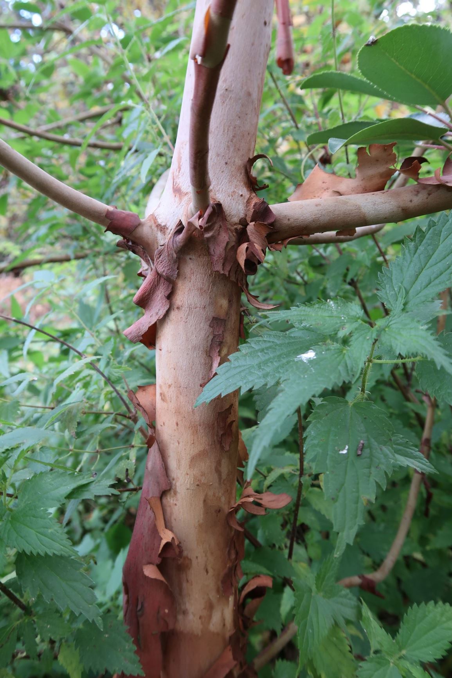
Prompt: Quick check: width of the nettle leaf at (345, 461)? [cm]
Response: 6.2 cm

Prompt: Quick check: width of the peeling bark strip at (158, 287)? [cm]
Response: 2.5 cm

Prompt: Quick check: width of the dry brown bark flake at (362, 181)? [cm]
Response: 3.2 cm

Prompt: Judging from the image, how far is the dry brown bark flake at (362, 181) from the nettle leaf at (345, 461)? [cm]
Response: 20.9 cm

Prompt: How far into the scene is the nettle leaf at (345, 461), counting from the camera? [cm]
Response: 27.2 cm

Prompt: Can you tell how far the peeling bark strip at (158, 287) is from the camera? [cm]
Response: 34.2 cm

